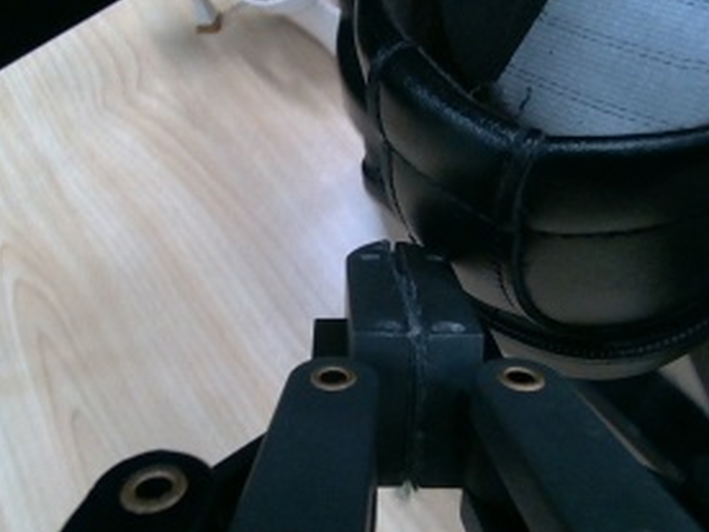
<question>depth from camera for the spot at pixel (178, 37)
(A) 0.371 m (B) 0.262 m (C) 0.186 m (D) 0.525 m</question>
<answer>(A)</answer>
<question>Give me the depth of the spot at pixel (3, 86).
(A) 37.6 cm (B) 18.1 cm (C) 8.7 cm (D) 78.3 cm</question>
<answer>(A)</answer>
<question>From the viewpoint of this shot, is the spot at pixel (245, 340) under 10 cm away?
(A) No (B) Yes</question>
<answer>(A)</answer>
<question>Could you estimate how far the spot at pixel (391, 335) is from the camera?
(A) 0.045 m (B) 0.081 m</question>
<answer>(B)</answer>
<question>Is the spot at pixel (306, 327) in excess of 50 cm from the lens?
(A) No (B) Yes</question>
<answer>(A)</answer>
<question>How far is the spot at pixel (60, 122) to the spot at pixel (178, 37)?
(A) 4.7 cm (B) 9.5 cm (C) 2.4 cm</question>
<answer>(B)</answer>
